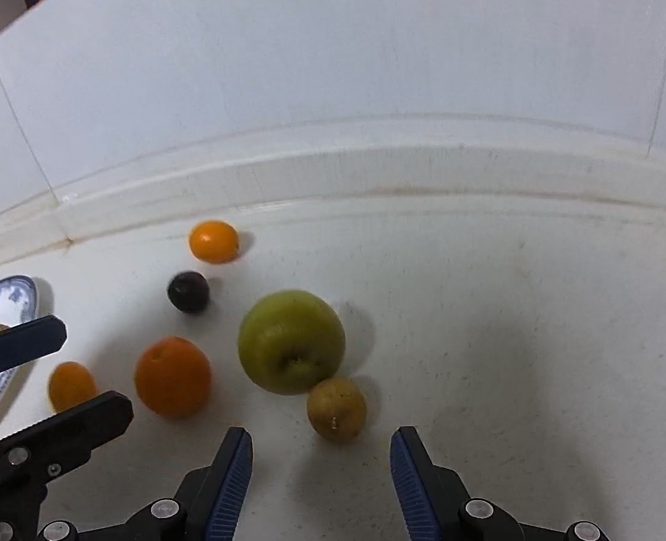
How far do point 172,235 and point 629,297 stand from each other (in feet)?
1.160

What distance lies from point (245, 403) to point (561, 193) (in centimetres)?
29.5

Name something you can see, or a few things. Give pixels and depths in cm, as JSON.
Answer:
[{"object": "small brown-yellow fruit", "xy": [337, 408], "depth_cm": 14.6}, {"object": "green apple", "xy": [292, 340], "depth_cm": 15.3}]

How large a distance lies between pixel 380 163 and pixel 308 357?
18.4 centimetres

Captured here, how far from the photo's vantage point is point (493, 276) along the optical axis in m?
0.224

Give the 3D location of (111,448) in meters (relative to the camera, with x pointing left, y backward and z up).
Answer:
(0.119, -0.162, -0.090)

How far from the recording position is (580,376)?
0.538 feet

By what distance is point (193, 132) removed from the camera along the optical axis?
0.937 feet

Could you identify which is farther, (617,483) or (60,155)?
(60,155)

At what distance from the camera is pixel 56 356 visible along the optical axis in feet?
0.718

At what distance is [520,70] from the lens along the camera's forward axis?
9.27 inches

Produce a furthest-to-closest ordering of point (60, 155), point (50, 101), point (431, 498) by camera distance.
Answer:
1. point (60, 155)
2. point (50, 101)
3. point (431, 498)

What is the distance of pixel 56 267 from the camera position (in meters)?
0.312

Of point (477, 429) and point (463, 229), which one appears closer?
point (477, 429)

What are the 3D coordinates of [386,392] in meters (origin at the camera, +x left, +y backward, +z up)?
(-0.026, -0.174, -0.058)

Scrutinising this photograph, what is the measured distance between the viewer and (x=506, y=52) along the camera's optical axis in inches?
8.99

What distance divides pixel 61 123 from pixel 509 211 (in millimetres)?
391

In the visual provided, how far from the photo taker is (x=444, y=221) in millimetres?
272
